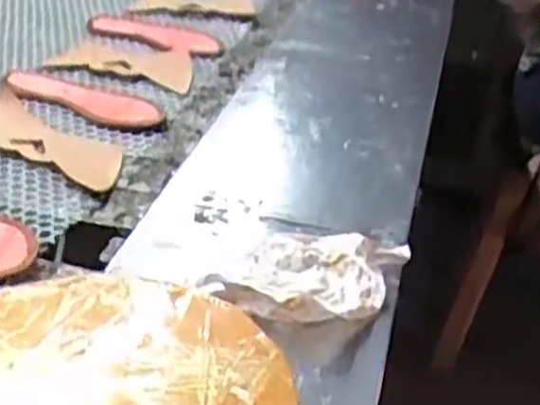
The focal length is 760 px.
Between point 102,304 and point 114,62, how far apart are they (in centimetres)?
62.7

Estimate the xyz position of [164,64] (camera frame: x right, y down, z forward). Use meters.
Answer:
(-0.145, -0.188, 1.037)

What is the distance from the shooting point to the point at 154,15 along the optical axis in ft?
4.119

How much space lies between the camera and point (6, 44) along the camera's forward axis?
1107mm

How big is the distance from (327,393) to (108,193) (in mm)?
339

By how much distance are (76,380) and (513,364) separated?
1300mm

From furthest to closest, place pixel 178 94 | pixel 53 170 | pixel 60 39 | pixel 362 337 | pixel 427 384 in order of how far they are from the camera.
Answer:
pixel 427 384 → pixel 60 39 → pixel 178 94 → pixel 53 170 → pixel 362 337

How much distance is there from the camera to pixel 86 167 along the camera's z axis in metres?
0.791

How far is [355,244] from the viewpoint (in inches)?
24.99

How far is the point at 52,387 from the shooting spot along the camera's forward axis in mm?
431

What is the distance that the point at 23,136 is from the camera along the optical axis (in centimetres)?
82.5

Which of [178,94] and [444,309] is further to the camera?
[444,309]

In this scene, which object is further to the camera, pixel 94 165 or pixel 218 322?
pixel 94 165

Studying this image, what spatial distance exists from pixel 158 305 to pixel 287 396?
110 mm

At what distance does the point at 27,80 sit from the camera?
3.191 ft

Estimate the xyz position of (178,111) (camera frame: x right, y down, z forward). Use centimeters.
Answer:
(-11.3, -11.2, 93.5)

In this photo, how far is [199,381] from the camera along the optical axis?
0.433m

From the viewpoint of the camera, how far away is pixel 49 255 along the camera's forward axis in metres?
0.670

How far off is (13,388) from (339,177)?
1.371ft

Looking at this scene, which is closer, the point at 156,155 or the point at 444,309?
the point at 156,155

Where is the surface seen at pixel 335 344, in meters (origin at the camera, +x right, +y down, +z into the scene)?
(0.051, 0.112, 0.597)

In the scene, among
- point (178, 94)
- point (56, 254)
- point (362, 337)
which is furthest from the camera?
point (178, 94)

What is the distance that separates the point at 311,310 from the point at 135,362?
158 millimetres
